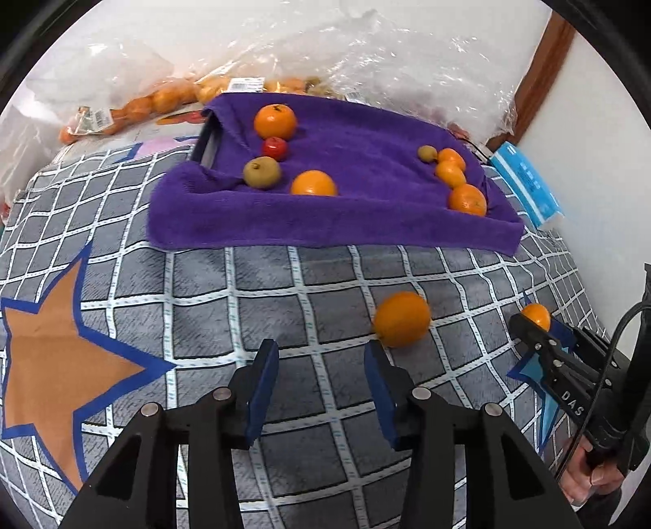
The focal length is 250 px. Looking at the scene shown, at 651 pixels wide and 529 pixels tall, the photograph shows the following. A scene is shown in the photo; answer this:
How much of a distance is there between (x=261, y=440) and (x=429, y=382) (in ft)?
0.340

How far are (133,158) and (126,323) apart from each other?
18.8cm

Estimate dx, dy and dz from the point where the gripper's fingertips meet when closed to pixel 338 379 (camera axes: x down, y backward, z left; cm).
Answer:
(1.7, 0.2, -1.0)

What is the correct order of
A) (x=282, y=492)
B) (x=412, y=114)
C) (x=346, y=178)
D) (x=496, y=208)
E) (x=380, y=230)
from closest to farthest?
(x=282, y=492)
(x=380, y=230)
(x=346, y=178)
(x=496, y=208)
(x=412, y=114)

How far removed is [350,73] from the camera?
0.258m

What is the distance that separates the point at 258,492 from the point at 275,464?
0.018 m

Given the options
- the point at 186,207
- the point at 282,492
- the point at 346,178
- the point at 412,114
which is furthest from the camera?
the point at 412,114

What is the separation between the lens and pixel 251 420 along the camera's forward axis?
0.223 ft

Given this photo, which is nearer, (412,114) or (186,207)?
(186,207)

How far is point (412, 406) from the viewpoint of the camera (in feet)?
0.233

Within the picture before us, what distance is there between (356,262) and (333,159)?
119 mm

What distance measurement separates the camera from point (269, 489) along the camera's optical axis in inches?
3.36

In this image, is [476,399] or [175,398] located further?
[476,399]

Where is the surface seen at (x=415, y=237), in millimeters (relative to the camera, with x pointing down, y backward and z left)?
(-36, -186, -74)

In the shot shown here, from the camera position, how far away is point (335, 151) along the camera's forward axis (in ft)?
0.764

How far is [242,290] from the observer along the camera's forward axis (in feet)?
0.468

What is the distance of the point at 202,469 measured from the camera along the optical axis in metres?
0.044

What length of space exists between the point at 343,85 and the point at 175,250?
31.0cm

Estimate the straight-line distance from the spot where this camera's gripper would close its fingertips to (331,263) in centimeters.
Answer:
6.1

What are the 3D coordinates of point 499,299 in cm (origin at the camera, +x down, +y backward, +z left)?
(1.5, -18.8, -16.4)

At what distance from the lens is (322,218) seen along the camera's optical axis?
15.3 centimetres

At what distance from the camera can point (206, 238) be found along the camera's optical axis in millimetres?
144

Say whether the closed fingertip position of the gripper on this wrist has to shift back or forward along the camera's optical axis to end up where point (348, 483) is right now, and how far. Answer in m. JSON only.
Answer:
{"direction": "back", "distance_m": 0.038}

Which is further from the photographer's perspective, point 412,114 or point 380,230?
point 412,114

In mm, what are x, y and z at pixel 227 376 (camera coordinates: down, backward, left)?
(47, -114, 47)

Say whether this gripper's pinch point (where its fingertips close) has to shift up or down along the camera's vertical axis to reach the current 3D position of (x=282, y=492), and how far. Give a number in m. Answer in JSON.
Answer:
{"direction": "down", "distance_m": 0.063}

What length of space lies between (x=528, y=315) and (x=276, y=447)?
0.667 ft
